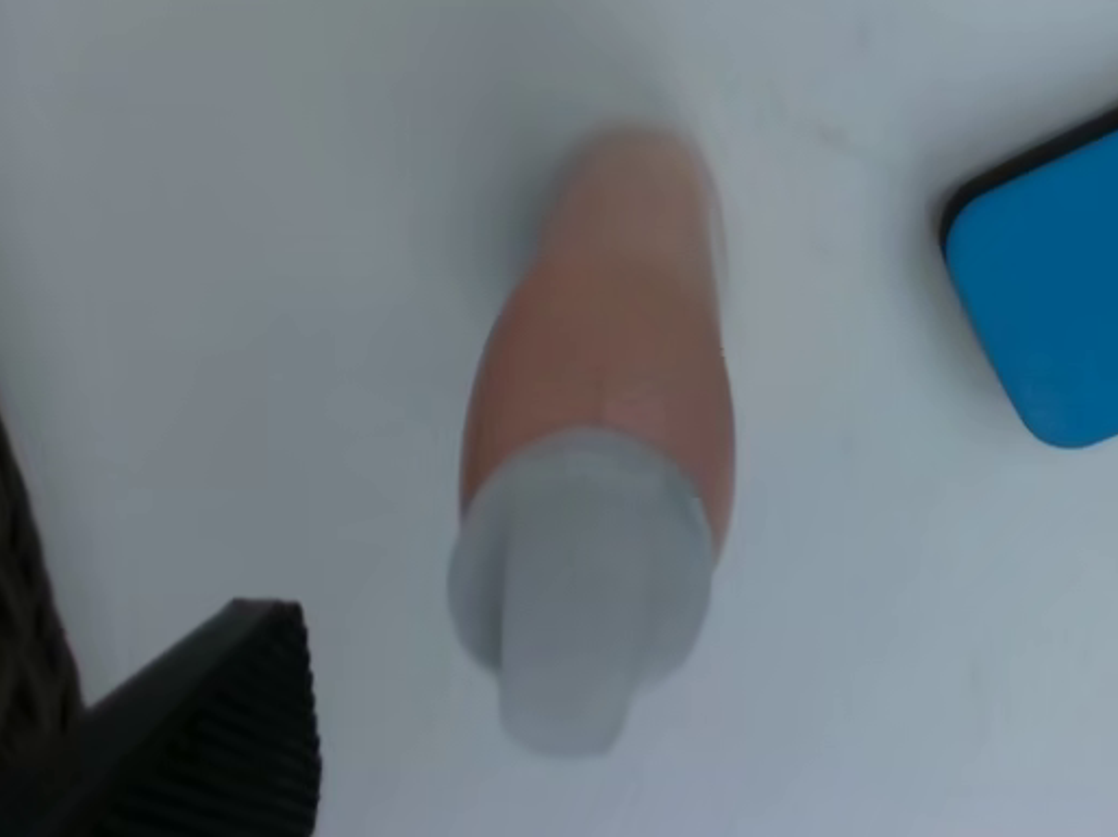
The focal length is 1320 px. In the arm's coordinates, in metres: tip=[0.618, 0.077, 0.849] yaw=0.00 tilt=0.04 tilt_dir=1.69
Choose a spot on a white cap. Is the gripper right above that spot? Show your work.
White cap: pixel (579, 588)
Where the gripper would land: (727, 533)
Gap right in the image ≈ -0.015 m
Gap up in the image ≈ 0.000 m
Image right, in the arm's axes = (cos(yaw), sin(yaw)) = (cos(0.00), sin(0.00)) = (1.000, 0.000)
Image up, in the arm's axes = (-sin(yaw), cos(yaw)) = (0.000, 1.000)
Move = gap right × image right + gap up × image up = -0.015 × (1.000, 0.000) + 0.000 × (0.000, 1.000) = (-0.015, 0.000) m
Target = tip + move = (0.618, 0.077) + (-0.015, 0.000) = (0.603, 0.077) m
Length of the move = √((-0.015)² + 0.000²) = 0.015 m
Lined up (within 0.02 m)? 0.015 < 0.02, so yes
